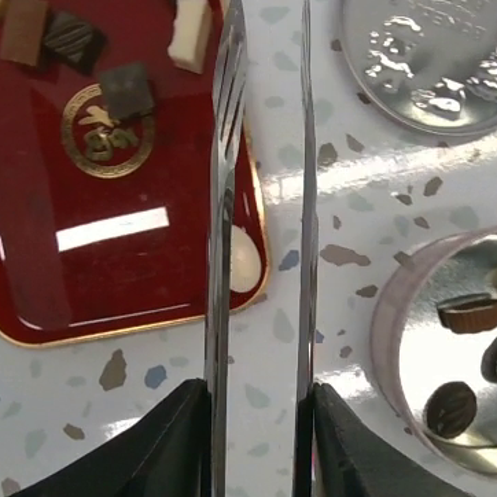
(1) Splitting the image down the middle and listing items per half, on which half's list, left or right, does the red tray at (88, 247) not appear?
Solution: Right.
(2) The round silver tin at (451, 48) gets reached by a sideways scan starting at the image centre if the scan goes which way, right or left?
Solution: Right.
